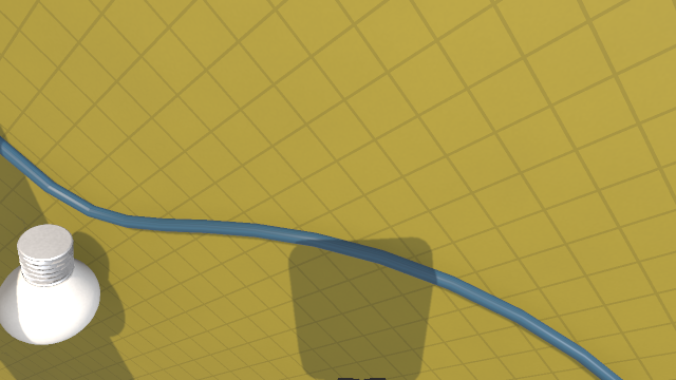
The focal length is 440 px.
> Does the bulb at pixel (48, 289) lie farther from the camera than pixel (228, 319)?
No.
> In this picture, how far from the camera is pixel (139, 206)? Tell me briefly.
Pixel (139, 206) lies at roughly 132 millimetres from the camera.
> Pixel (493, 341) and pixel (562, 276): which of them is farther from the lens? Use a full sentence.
Depth comparison of pixel (493, 341) and pixel (562, 276): the farther is pixel (493, 341).
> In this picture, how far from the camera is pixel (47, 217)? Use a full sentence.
The distance between the camera and pixel (47, 217) comes out to 147 millimetres.
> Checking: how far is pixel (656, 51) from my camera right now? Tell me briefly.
Pixel (656, 51) sits 75 millimetres from the camera.
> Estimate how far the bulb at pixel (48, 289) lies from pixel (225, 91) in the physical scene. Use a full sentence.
The 3D distance between pixel (225, 91) and the bulb at pixel (48, 289) comes to 87 millimetres.
